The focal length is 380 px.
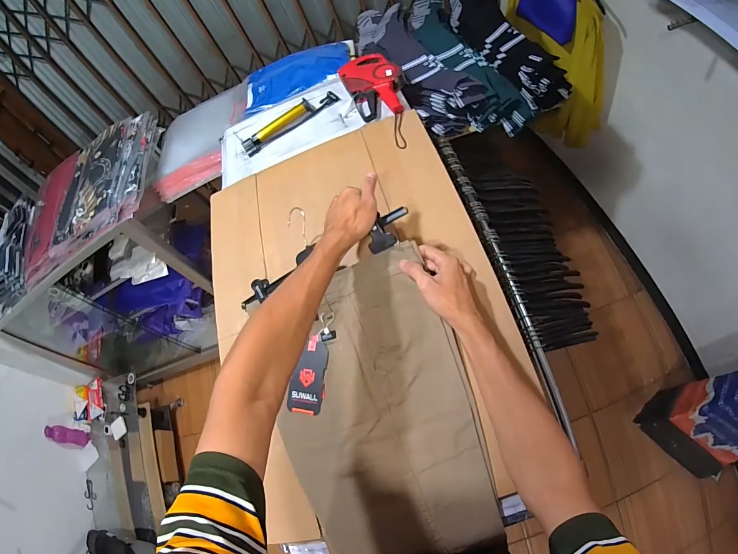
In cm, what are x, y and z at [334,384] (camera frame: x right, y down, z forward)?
(-5.4, 16.5, 57.0)

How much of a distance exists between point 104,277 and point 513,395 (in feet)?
4.30

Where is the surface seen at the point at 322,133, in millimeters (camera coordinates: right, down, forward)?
(-110, -330, 838)

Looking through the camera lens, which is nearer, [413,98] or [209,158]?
[413,98]

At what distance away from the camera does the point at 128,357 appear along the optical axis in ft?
5.54

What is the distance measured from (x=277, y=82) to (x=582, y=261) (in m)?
1.38

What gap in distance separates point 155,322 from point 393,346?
1263 millimetres

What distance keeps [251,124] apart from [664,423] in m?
1.71

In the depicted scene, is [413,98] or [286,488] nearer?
[286,488]

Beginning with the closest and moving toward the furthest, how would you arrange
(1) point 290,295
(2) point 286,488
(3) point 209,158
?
(1) point 290,295 < (2) point 286,488 < (3) point 209,158

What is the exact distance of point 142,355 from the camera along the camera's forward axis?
170.9cm

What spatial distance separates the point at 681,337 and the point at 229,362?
5.553 feet

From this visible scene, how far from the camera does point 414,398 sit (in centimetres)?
52.5

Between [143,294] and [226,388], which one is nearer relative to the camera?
[226,388]

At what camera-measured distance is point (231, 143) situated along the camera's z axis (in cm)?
87.3

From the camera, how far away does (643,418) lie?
1.15 metres

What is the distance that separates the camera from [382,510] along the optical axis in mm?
464

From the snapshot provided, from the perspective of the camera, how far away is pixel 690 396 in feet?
3.01

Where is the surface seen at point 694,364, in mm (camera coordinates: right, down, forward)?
(1329, 349, 1118)

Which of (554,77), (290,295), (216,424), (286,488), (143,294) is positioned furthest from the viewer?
(143,294)

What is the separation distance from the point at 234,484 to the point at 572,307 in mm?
820

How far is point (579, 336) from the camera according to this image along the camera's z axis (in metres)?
0.78

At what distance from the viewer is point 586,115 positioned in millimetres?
1212
